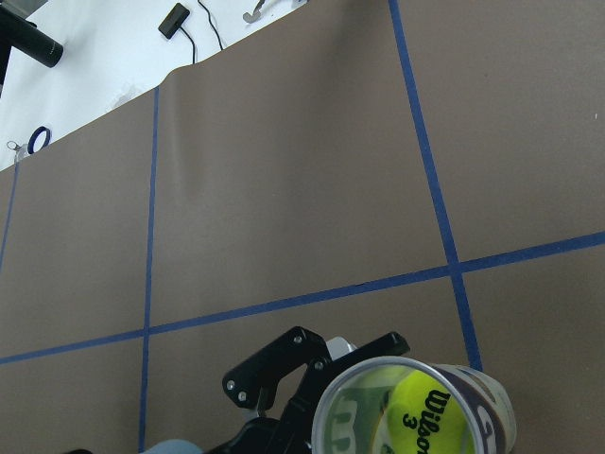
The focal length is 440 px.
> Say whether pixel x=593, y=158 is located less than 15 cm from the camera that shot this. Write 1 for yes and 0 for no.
0
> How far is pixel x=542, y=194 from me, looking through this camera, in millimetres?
About 382 mm
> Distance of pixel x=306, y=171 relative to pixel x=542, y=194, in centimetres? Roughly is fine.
About 25 cm
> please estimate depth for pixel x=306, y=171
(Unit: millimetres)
About 518 mm
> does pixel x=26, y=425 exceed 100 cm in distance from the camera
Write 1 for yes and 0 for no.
0
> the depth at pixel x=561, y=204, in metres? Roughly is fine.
About 0.37 m
